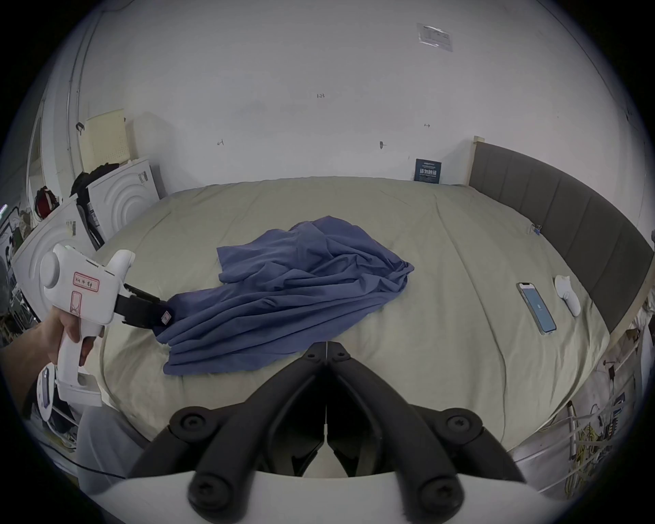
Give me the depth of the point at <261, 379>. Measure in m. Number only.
0.210

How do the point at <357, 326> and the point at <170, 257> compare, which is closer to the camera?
point at <357, 326>

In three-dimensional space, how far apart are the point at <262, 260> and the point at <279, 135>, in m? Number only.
0.940

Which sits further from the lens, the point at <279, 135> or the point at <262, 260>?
point at <279, 135>

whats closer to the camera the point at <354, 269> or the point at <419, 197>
point at <354, 269>

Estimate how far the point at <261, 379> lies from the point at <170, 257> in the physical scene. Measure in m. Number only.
0.429

